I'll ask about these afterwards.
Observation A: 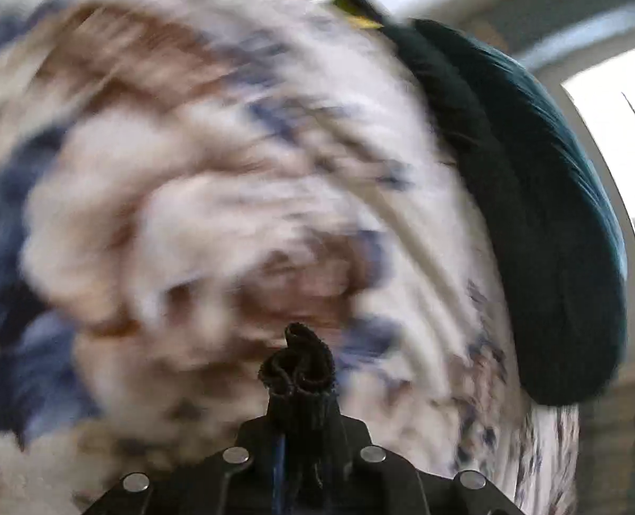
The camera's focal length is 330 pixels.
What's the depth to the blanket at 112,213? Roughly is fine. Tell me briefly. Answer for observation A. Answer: Roughly 122mm.
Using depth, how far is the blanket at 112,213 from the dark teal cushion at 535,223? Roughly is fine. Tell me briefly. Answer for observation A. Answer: Straight line: 533mm.
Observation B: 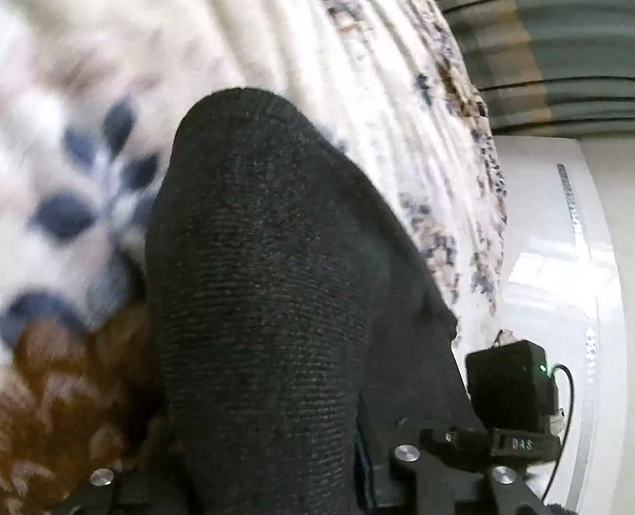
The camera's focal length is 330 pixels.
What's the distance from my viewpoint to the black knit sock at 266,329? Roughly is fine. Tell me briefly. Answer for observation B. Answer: Depth: 61mm.
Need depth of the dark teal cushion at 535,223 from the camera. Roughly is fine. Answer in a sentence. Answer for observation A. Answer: It's 427mm away.
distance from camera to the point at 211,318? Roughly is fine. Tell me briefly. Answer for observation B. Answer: About 59mm from the camera.
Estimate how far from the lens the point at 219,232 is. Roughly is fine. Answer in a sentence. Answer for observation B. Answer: The camera is 64mm from the point at 219,232.
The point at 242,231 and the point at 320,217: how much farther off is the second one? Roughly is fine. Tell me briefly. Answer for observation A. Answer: Roughly 44mm.
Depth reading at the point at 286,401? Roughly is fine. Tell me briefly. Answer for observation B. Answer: Estimated at 59mm.
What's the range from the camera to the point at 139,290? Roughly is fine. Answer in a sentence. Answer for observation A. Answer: That's 120mm.
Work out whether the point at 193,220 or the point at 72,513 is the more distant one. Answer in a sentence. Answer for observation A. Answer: The more distant is the point at 193,220.
